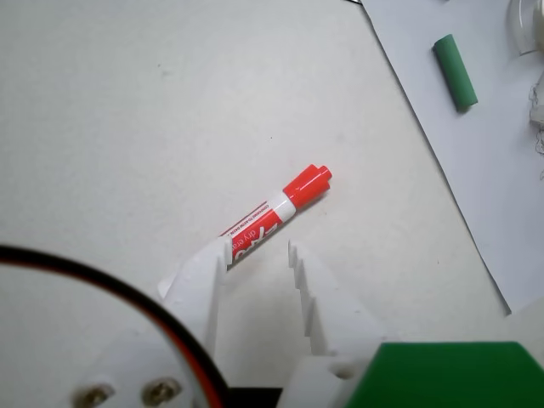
- the spot at pixel [198, 133] z-depth: 17.8 cm
- depth to the spot at pixel [473, 232]: 17.9 cm
- the spot at pixel [495, 172] distance to camera: 17.5 cm
